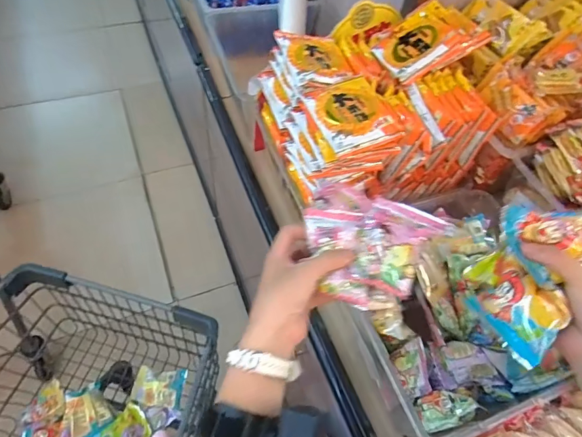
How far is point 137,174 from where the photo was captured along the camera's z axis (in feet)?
5.73

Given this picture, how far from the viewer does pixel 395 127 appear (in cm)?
55.3

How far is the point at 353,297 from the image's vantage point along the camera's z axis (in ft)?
1.19

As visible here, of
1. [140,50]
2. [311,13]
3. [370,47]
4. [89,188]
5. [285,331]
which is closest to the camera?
[285,331]

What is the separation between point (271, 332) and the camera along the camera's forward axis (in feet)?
1.07

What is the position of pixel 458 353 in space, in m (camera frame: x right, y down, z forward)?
(0.243, 0.196, 0.583)

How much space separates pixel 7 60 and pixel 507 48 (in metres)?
2.40

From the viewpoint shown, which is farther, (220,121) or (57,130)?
(57,130)

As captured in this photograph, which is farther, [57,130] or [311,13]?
[57,130]

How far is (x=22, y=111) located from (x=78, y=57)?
1.480 ft

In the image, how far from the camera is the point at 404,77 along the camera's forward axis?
0.60 metres

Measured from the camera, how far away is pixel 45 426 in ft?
2.42

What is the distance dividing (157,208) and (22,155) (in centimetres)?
63.3

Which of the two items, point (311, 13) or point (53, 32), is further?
point (53, 32)

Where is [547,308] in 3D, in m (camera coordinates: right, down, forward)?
(0.214, 0.075, 0.335)

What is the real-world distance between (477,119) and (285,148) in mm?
285

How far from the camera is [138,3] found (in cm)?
234.7

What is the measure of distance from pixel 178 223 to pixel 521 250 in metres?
1.39

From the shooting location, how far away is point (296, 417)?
296 millimetres

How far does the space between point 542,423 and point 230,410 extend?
1.259ft

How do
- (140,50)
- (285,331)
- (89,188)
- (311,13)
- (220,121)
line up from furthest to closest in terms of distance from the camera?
(140,50)
(89,188)
(311,13)
(220,121)
(285,331)

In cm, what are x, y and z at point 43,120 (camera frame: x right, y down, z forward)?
(-113.6, -44.9, 184.3)

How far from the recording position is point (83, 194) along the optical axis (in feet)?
5.47
